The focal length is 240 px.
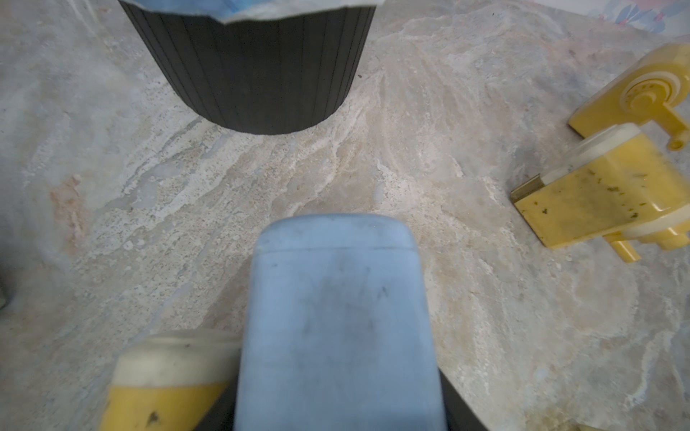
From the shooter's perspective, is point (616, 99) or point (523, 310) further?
point (616, 99)

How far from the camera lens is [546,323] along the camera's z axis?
199 millimetres

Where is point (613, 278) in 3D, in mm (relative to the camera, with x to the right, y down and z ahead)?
(257, 52, 226)

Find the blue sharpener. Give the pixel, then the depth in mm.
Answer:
(336, 298), 67 mm

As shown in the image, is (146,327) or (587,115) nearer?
(146,327)

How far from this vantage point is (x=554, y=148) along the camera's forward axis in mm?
276

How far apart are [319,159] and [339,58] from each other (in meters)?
0.075

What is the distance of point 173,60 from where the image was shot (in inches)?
6.34

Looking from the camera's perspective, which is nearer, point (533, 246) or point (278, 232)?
point (278, 232)

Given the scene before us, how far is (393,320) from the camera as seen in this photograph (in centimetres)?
6.6

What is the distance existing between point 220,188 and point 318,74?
0.366 feet

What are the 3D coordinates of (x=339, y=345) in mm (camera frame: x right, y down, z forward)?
(0, 31, 63)

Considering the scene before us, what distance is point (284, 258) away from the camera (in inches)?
2.85

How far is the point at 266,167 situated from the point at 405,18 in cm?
27.7

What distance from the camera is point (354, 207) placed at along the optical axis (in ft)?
0.677

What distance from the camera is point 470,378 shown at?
17.4 centimetres

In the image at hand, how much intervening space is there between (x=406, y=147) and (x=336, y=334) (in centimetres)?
21.0

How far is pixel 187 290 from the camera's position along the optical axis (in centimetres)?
16.3
